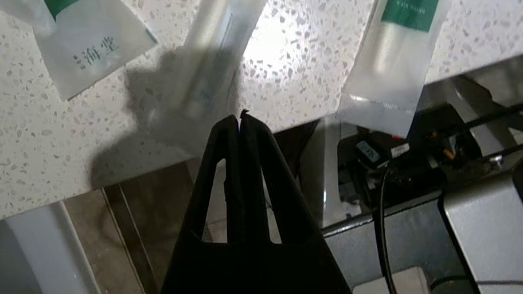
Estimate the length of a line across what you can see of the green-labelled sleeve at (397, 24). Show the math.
Physical size ~ 3.8 cm
Edge pixels: (370, 15), (436, 38)
Apparent size = sqrt((436 - 370)**2 + (38 - 15)**2) = 70 px
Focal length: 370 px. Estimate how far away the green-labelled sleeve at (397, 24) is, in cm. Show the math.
Distance from the camera = focal length * physical size / apparent size = 370 * 3.8 / 70 = 20.1 cm
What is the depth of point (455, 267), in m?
0.274
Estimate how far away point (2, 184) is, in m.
0.251
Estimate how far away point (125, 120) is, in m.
0.237
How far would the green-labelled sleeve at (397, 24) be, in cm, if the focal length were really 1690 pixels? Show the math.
Distance from the camera = focal length * physical size / apparent size = 1690 * 3.8 / 70 = 91.7 cm
